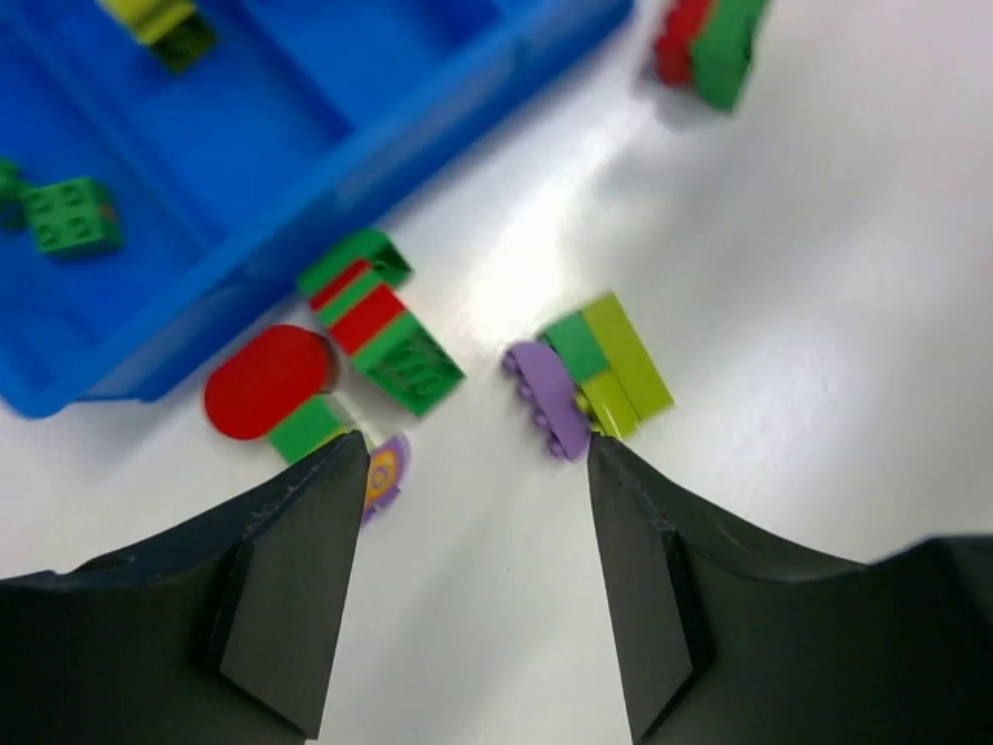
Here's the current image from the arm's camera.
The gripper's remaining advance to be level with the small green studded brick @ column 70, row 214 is 164 mm.
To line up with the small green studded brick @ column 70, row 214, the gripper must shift left.
